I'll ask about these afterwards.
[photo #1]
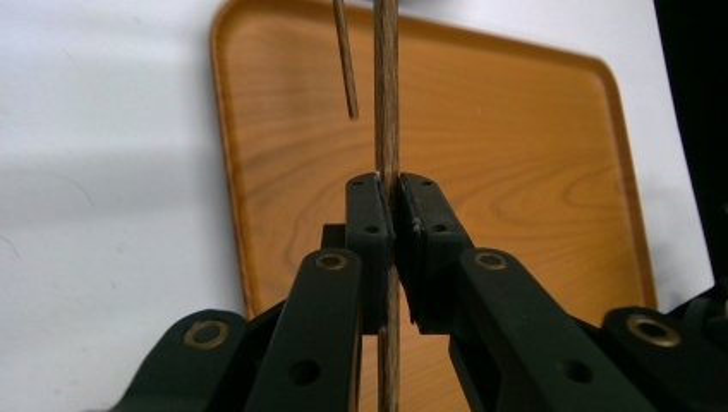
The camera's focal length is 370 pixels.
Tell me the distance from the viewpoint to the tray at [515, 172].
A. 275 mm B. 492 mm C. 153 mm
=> A
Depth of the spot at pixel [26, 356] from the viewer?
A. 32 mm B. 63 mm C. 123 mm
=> C
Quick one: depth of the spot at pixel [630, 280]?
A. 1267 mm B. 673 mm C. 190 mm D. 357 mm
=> D
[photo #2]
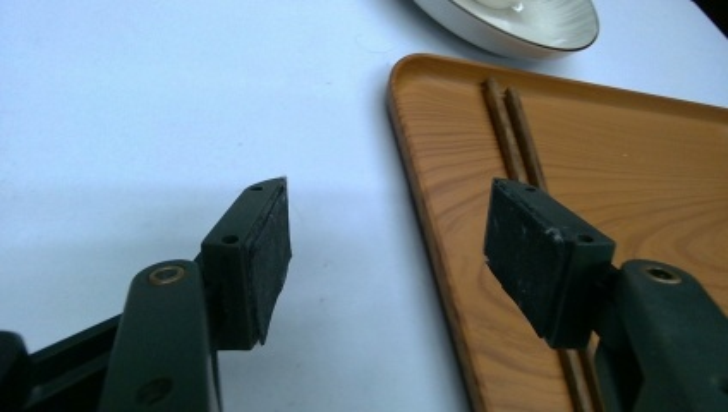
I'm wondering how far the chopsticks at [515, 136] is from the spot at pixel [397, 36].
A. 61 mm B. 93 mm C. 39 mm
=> B
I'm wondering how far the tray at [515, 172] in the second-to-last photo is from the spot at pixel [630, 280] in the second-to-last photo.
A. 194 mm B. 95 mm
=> A
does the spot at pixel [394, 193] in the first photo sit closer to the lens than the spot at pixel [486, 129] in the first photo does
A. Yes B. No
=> A
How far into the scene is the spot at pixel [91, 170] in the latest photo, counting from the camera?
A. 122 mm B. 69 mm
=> A
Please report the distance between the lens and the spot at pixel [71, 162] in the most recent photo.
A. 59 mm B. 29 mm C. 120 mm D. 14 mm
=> C
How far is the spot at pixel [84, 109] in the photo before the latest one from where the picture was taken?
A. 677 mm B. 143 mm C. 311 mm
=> B
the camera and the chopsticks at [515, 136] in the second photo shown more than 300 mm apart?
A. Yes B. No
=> B
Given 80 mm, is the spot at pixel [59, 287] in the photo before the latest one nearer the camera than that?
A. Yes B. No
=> B
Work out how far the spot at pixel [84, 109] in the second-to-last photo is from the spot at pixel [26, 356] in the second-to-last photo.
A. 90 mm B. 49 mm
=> A
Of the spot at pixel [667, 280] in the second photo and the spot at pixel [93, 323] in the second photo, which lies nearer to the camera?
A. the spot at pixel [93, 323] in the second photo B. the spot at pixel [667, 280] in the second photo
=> B
